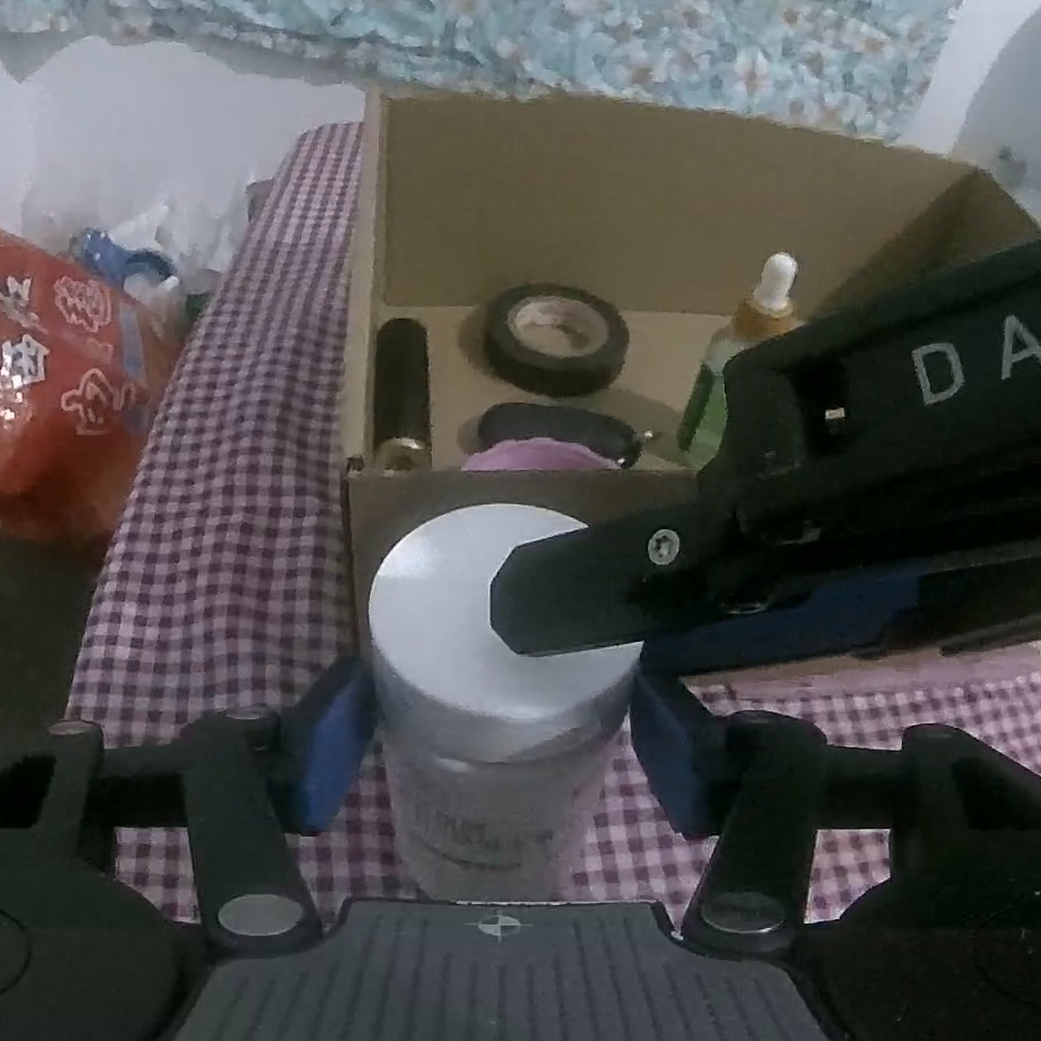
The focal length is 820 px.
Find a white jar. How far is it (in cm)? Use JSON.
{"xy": [497, 740], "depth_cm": 11.6}
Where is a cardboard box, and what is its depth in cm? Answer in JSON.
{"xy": [654, 209], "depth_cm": 34.7}
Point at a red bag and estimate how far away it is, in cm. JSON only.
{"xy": [20, 386], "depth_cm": 59.6}
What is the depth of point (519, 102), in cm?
30.5
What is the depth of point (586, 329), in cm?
35.8
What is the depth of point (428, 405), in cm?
31.0
